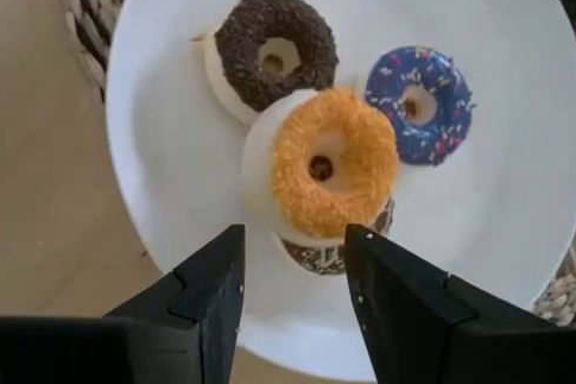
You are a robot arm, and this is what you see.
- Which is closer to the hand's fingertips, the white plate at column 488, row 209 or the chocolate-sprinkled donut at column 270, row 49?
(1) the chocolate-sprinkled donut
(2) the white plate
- (1)
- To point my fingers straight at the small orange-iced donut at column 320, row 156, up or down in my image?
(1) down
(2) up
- (2)
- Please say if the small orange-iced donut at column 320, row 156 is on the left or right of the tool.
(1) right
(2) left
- (1)
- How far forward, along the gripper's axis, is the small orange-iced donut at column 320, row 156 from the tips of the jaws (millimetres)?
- 18 mm
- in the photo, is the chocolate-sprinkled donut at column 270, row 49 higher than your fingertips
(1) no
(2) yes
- (2)
